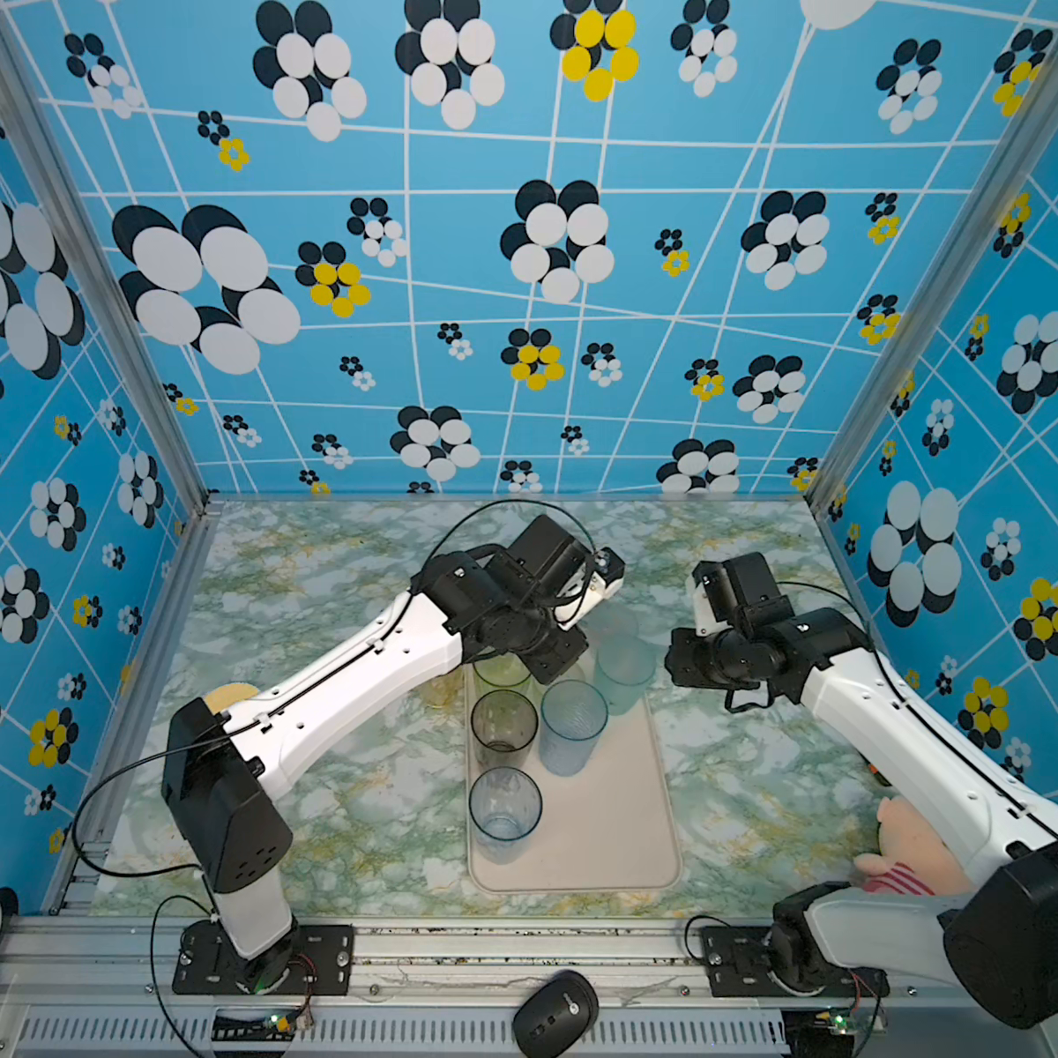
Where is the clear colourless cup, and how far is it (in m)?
(610, 620), 0.977 m
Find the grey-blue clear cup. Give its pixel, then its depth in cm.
(503, 813), 84.2 cm
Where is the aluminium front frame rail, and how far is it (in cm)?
(451, 986), 73.9 cm
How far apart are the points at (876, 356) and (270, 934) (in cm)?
115.7
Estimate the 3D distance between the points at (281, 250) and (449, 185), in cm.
25.4
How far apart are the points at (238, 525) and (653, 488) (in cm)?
78.9
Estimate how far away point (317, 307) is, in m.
0.986
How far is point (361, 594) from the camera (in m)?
1.093
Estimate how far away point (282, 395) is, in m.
1.095
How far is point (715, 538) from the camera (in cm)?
116.5
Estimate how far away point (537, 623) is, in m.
0.622
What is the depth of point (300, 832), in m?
0.850
